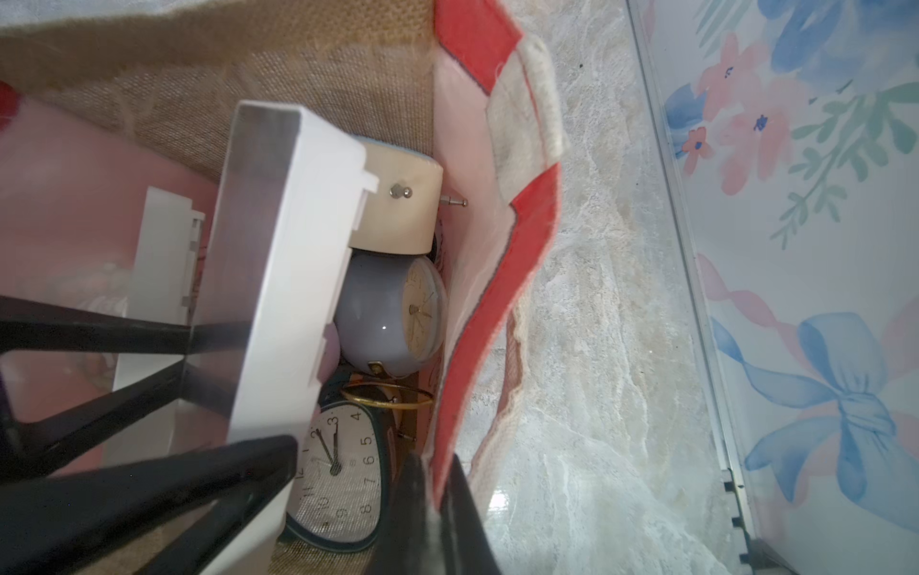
Q1. What lateral offset do the fingertips have to make up to be aligned with the cream clock @ (403, 199) (centimeters)?
A1. Left 2.4 centimetres.

Q2. left/right distance from the fingertips to the oval-faced clock @ (343, 477)
Give it in centimeters.
A2. Left 6.8 centimetres.

Q3. how far ahead of the gripper tips is the oval-faced clock @ (343, 477) along its axis
Give it in centimeters.
A3. 7.5 centimetres.

